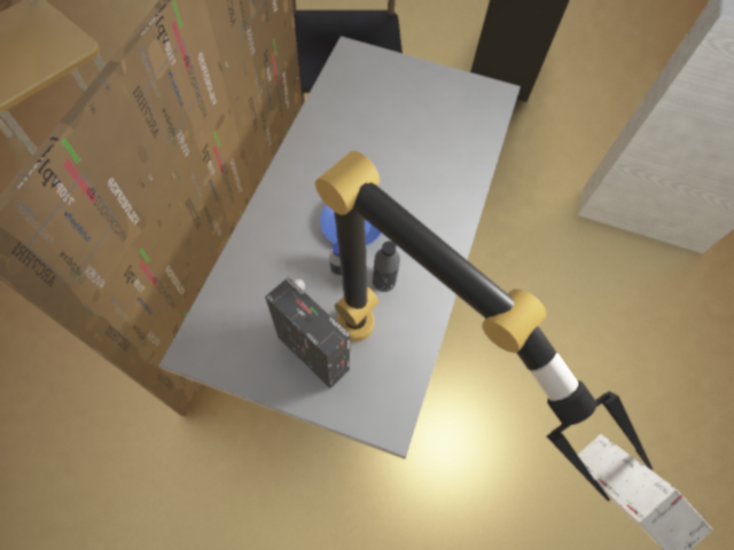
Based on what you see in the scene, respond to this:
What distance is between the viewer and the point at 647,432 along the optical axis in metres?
1.848

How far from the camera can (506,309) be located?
28.62 inches

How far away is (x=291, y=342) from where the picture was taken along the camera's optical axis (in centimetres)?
107.5

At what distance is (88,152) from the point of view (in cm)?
94.3

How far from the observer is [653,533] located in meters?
0.664

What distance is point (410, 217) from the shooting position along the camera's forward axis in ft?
2.392

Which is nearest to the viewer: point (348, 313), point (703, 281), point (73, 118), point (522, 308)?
point (522, 308)

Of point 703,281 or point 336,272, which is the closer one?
point 336,272

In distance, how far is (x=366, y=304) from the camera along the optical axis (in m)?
1.052

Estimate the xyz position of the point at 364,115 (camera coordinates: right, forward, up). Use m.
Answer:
(-0.008, 1.460, 0.439)

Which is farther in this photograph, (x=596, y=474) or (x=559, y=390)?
(x=596, y=474)

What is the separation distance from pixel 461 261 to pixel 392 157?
2.403 ft

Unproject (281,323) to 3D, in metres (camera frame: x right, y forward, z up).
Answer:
(-0.164, 1.023, -0.094)

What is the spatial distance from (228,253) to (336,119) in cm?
48.7

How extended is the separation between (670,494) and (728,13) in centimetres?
133.4

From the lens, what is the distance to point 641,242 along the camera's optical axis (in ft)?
7.204

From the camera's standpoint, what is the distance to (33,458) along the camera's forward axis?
173.6 cm

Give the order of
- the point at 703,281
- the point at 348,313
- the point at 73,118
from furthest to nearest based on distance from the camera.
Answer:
the point at 703,281 > the point at 348,313 > the point at 73,118

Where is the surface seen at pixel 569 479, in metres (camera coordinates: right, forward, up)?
(0.673, 1.769, -0.681)

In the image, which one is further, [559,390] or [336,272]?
[336,272]

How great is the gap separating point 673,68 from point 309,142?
114.5 centimetres

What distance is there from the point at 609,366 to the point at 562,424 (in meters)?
1.344

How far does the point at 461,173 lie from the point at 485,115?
0.220 metres
